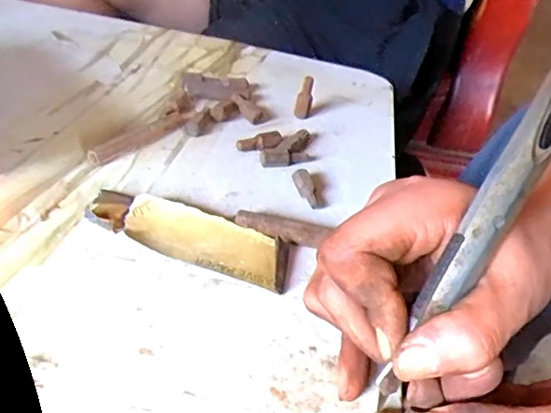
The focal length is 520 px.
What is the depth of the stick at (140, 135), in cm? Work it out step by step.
Edges: (88, 161), (194, 112)
True size: about 7.2 cm
Size in the image = sqrt((194 - 88)^2 + (161 - 112)^2) = 117 px
Distance from the camera = focal length * true size / size in the image = 520 * 7.2 / 117 = 32.0 cm
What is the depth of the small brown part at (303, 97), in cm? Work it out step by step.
Edges: (308, 76), (300, 119)
True size: about 3.1 cm
Size in the image = sqrt((308 - 300)^2 + (119 - 76)^2) = 44 px
Distance from the camera = focal length * true size / size in the image = 520 * 3.1 / 44 = 36.6 cm
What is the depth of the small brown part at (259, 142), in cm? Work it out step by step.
Edges: (235, 146), (282, 137)
True size: about 3.0 cm
Size in the image = sqrt((282 - 235)^2 + (146 - 137)^2) = 48 px
Distance from the camera = focal length * true size / size in the image = 520 * 3.0 / 48 = 32.5 cm
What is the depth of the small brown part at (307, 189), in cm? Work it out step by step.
Edges: (298, 169), (314, 209)
True size: about 2.5 cm
Size in the image = sqrt((314 - 298)^2 + (209 - 169)^2) = 43 px
Distance from the camera = focal length * true size / size in the image = 520 * 2.5 / 43 = 30.2 cm
